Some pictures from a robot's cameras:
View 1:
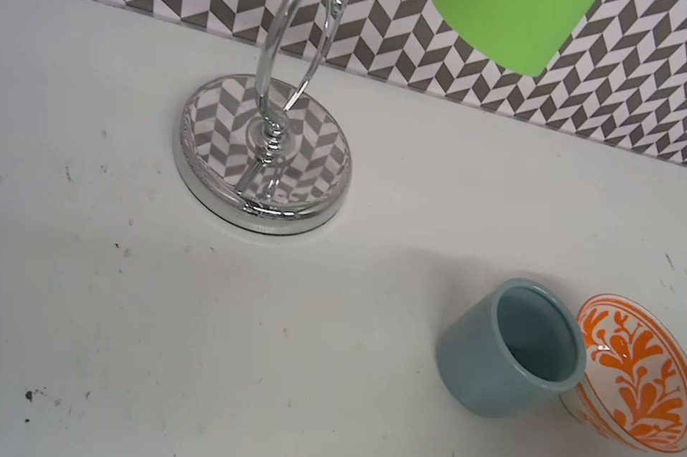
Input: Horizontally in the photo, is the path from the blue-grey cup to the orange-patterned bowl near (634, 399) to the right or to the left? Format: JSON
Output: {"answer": "right"}
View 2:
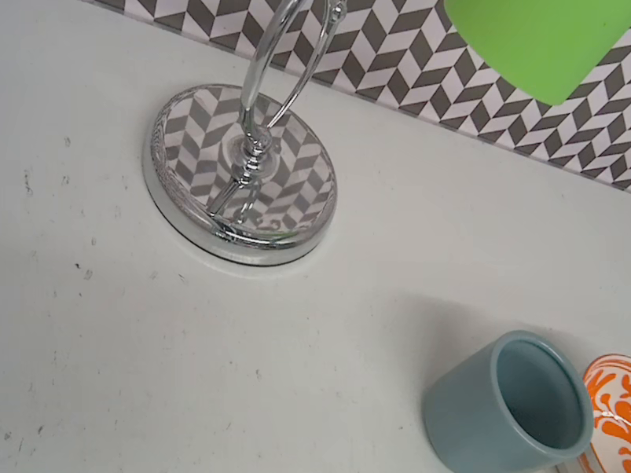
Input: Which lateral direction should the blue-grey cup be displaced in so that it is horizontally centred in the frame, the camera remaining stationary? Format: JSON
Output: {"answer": "left"}
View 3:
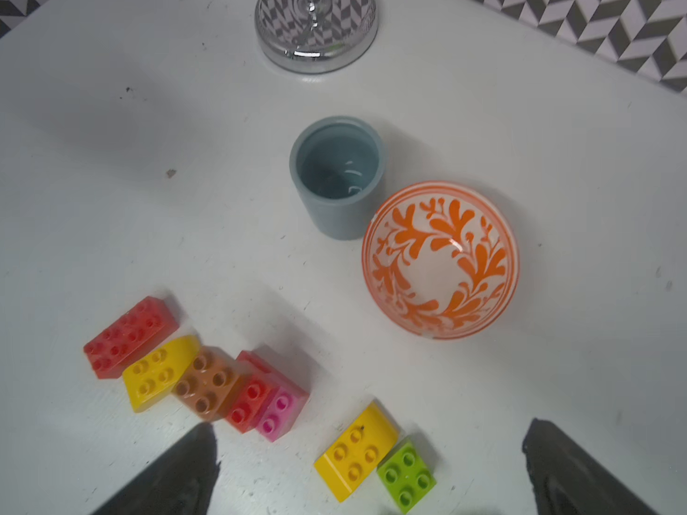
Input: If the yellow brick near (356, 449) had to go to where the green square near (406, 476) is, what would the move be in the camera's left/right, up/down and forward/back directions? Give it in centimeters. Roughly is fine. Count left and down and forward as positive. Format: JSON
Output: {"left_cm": -4, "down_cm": 2, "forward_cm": 0}
